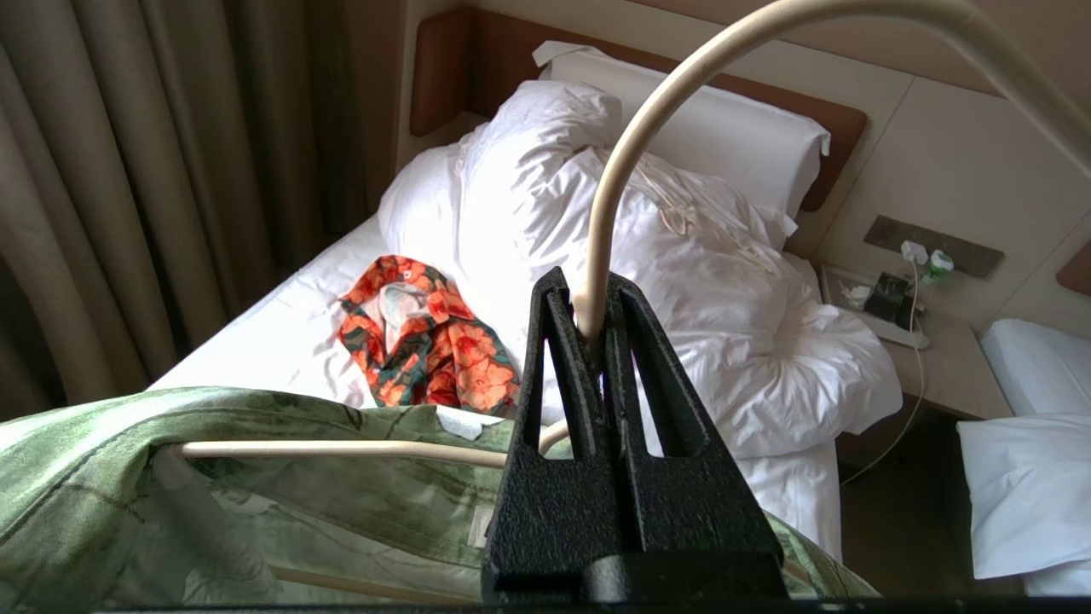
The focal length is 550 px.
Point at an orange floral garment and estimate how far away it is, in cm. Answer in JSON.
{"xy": [426, 341], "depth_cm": 95.6}
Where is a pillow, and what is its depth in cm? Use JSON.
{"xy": [724, 137], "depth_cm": 129.6}
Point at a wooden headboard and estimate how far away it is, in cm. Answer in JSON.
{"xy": [443, 68], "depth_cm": 148.1}
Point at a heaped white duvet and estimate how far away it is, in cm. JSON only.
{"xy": [682, 281], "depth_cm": 94.5}
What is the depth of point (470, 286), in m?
1.068
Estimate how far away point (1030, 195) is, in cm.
146.5
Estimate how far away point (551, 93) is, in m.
1.075
